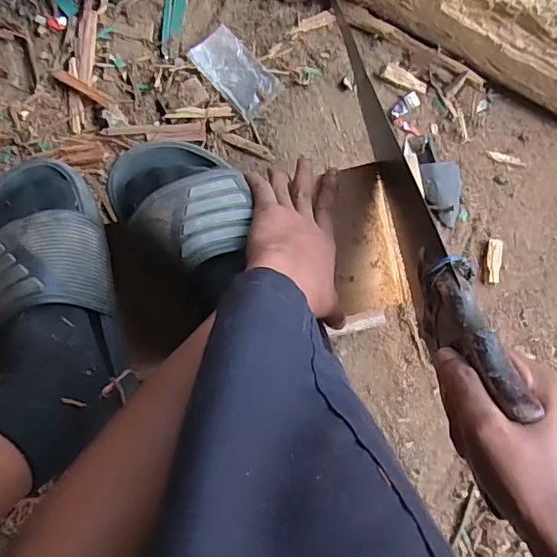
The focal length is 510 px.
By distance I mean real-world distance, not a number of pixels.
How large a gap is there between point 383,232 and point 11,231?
0.998ft

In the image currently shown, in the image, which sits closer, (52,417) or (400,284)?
(52,417)

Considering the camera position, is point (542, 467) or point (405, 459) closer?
point (542, 467)

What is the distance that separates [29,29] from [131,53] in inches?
4.49

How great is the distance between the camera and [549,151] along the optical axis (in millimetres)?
558

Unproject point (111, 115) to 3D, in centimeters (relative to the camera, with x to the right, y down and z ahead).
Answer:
(-18.1, -17.7, 55.6)

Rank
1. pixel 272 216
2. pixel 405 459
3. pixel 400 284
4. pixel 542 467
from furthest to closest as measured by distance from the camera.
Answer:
pixel 405 459 → pixel 400 284 → pixel 272 216 → pixel 542 467

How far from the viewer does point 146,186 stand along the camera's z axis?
40.5 cm

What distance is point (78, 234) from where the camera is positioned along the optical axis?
406 millimetres

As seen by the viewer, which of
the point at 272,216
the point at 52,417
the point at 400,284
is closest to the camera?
the point at 52,417

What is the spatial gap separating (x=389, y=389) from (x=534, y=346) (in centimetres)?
15.8

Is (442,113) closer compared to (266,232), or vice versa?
(266,232)

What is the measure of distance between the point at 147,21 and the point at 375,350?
0.449 m

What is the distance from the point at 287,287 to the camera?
23.8cm

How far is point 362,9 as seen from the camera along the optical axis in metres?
0.562

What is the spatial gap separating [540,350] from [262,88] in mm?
408

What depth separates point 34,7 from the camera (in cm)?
57.2

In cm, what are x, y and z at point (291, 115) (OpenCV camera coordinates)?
(1.4, -18.0, 56.7)

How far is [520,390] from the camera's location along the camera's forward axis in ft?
0.911

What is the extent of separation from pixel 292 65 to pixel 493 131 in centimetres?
23.3

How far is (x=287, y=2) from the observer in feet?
1.916

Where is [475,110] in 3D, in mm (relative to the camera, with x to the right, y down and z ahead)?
(217, -185, 563)

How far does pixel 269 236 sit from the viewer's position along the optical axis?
353mm
